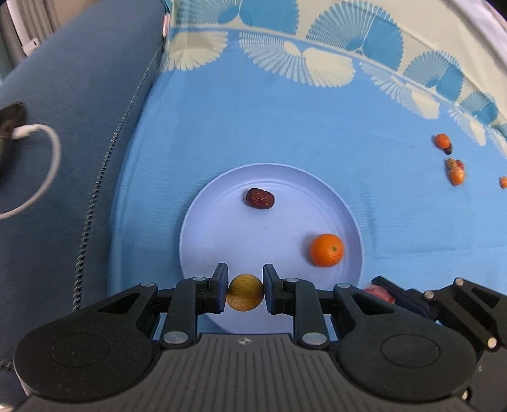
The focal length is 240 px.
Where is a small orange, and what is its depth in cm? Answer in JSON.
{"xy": [327, 250], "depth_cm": 23.2}
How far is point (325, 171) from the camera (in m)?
0.316
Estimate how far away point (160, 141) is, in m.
0.295
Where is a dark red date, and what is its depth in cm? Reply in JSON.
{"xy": [260, 198], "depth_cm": 26.3}
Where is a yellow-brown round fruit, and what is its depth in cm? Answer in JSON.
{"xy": [244, 292], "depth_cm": 12.4}
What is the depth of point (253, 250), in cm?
25.1
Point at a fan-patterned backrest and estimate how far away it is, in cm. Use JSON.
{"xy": [317, 38], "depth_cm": 42.3}
